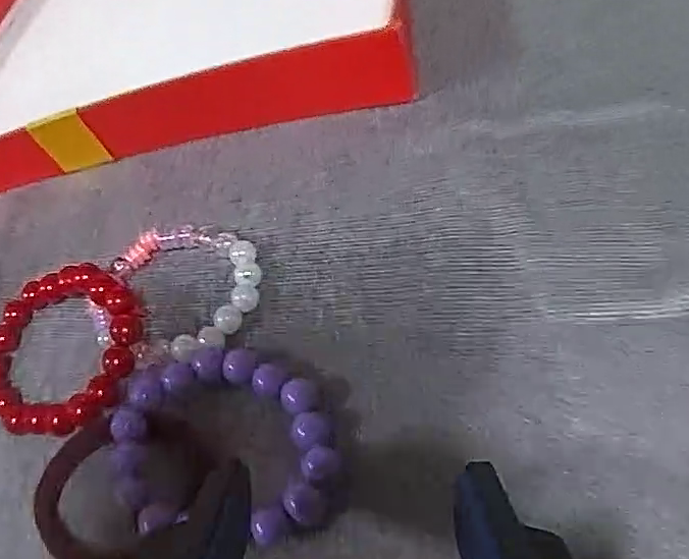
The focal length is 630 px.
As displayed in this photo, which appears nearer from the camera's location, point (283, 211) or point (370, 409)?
point (370, 409)

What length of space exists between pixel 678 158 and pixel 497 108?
6.0 cm

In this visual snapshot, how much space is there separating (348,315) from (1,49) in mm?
311

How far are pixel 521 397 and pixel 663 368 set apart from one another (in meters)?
0.037

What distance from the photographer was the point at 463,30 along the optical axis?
8.80 inches

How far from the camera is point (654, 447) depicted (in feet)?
0.425

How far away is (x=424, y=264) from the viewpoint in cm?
16.9

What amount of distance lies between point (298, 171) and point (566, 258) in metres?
0.089

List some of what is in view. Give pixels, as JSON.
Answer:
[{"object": "purple bead bracelet", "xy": [304, 430]}, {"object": "dark red band", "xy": [90, 511]}]

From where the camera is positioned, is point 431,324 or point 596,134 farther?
point 596,134

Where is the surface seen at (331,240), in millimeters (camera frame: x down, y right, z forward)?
(-11, -4, 181)

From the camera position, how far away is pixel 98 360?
7.02 inches

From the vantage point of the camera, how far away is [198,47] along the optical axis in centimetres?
25.3

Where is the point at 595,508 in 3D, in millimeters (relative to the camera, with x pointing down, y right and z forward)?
(51, 57, 127)

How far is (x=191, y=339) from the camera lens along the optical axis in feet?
0.556

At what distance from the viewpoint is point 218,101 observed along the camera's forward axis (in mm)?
204

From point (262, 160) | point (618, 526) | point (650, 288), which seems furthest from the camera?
point (262, 160)

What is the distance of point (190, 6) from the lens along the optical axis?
278 millimetres
